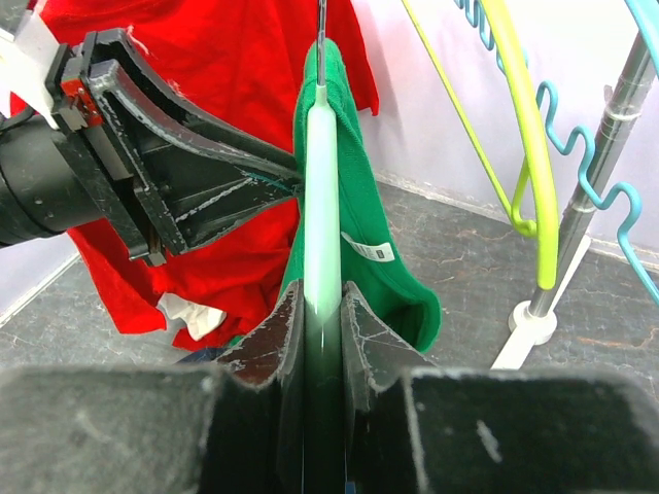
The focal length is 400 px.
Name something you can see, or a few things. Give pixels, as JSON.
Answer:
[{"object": "pale green hanger", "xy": [321, 196]}]

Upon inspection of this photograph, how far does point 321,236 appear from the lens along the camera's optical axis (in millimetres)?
132

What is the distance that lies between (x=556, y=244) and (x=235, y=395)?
23.2 cm

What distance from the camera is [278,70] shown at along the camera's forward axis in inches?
19.64

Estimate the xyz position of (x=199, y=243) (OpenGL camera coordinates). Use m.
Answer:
(-0.073, 0.003, -0.227)

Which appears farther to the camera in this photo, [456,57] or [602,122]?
[456,57]

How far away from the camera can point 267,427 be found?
5.2cm

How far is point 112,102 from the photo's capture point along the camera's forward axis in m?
0.163

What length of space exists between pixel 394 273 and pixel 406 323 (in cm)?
6.4

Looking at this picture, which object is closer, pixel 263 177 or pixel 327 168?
pixel 327 168

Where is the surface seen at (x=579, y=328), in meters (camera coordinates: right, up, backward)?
(0.354, -0.114, -0.565)

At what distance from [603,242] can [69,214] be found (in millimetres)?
715

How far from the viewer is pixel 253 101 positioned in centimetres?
50.2

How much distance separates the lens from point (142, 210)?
0.207m

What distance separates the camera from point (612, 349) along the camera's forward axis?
0.542 m

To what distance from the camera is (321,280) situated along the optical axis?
0.125m

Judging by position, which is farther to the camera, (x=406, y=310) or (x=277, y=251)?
(x=277, y=251)

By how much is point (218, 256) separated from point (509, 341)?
0.402 m
